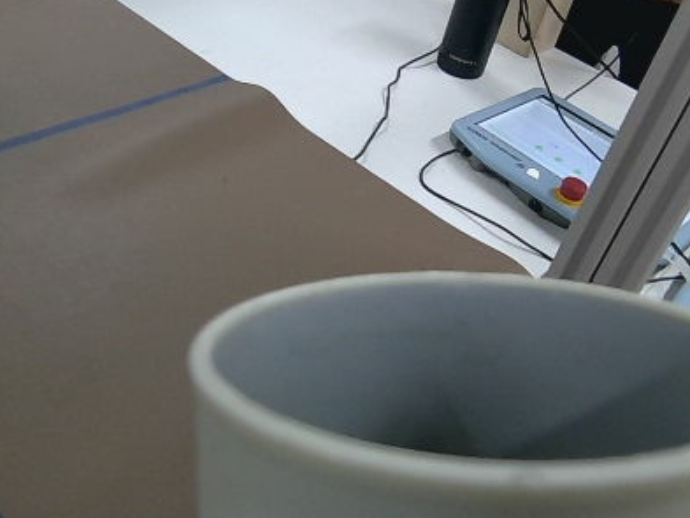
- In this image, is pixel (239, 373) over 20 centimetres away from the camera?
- No
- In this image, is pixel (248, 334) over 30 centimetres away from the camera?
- No
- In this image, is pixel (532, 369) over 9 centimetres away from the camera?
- Yes
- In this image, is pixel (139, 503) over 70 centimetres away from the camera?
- No
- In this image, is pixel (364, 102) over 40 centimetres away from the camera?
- Yes
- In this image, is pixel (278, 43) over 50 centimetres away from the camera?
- Yes
